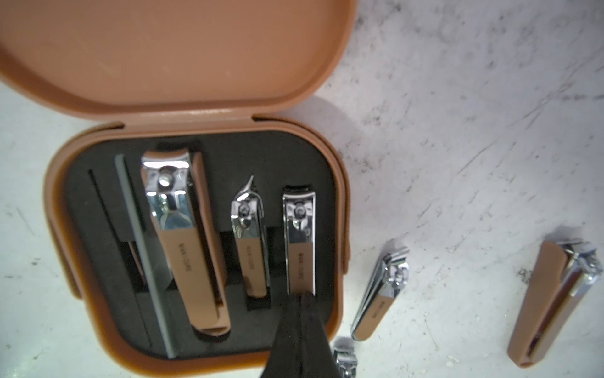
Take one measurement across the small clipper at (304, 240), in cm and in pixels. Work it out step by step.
True size ≈ 1.2 cm
Endpoints: (285, 240), (315, 240)
Size in pixels = 315 − 285 = 30 px
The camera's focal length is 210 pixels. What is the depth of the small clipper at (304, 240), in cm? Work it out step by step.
Depth = focal length × true size ÷ size in pixels = 210 × 1.2 ÷ 30 = 8.4 cm
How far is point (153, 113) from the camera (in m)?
0.069
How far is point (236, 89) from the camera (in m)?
0.072
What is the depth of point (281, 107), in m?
0.071
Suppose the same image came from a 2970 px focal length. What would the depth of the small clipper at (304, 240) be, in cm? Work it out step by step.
Depth = focal length × true size ÷ size in pixels = 2970 × 1.2 ÷ 30 = 118.8 cm
